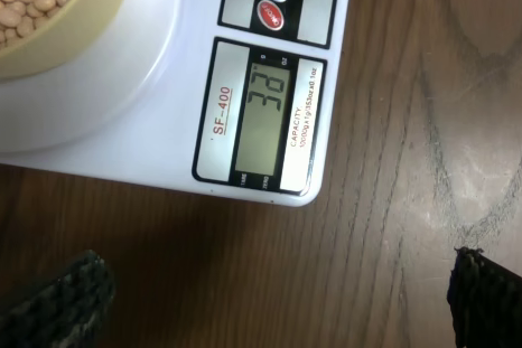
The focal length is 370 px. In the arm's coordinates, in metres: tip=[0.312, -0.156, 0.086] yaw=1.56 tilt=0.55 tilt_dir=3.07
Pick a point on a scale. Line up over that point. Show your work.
Scale: at (175, 85)
Spot straight below the gripper: (273, 227)
Offset right in the picture ≈ -0.047 m
Offset up in the picture ≈ 0.067 m
Picture right, in the arm's axes = (cos(yaw), sin(yaw)) = (cos(1.56), sin(1.56)) = (0.011, 1.000)
Picture up, in the arm's axes = (-sin(yaw), cos(yaw)) = (-1.000, 0.011)
Move = offset right × picture right + offset up × picture up = -0.047 × (0.011, 1.000) + 0.067 × (-1.000, 0.011) = (-0.068, -0.046) m
Goal = tip + move = (0.312, -0.156) + (-0.068, -0.046) = (0.244, -0.202) m
Distance to move = √((-0.068)² + (-0.046)²) = 0.082 m
Already lined up (within 0.02 m)? 0.082 ≥ 0.02, so no
